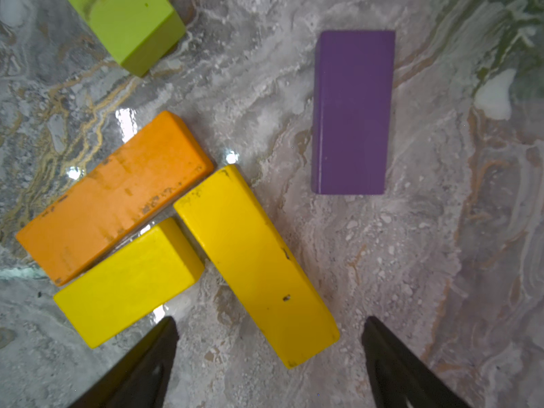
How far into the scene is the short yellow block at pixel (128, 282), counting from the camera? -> 10.2 centimeters
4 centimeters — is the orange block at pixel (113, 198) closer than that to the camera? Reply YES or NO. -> NO
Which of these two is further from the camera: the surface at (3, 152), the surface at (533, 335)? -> the surface at (533, 335)
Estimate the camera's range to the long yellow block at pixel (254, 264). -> 10.2 centimeters
